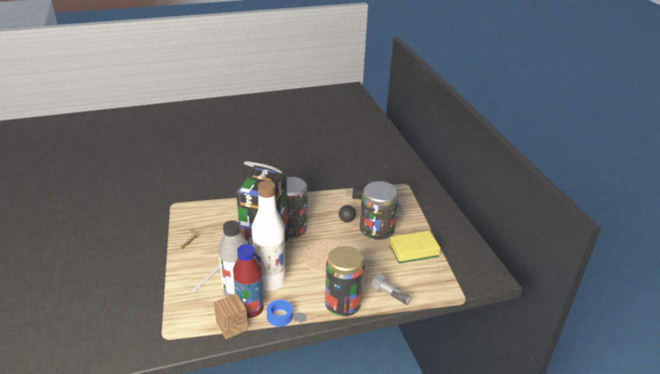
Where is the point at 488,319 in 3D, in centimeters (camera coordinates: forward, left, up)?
(155.6, -42.4, -35.5)

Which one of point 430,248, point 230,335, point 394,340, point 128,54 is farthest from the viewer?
point 394,340

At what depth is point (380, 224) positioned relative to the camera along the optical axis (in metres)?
1.235

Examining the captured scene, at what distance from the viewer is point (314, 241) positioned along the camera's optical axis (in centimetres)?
125.1

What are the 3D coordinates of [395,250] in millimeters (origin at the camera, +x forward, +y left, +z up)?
(1215, -137, -133)

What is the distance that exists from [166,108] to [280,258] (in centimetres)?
82.9

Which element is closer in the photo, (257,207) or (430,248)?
(257,207)

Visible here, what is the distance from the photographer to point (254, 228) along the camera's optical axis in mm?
1063

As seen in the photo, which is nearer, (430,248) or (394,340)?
(430,248)

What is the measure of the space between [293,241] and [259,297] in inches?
8.54

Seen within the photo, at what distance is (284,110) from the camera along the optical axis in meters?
1.742

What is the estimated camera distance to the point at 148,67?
1.684 meters

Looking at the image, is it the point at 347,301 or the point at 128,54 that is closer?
the point at 347,301

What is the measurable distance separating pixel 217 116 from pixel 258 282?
2.584 feet

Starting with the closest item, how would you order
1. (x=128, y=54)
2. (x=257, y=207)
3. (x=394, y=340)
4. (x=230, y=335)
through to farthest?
(x=230, y=335) → (x=257, y=207) → (x=128, y=54) → (x=394, y=340)

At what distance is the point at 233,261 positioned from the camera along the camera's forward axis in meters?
1.056

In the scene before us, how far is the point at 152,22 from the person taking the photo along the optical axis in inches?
63.61

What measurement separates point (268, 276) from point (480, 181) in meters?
0.654

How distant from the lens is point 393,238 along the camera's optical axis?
1.231 meters

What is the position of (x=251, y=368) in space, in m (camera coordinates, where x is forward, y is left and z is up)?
(2.080, 0.280, -0.651)

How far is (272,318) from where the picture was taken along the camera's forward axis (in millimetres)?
1054

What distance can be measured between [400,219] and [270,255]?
1.209ft

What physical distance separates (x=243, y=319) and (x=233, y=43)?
3.148ft
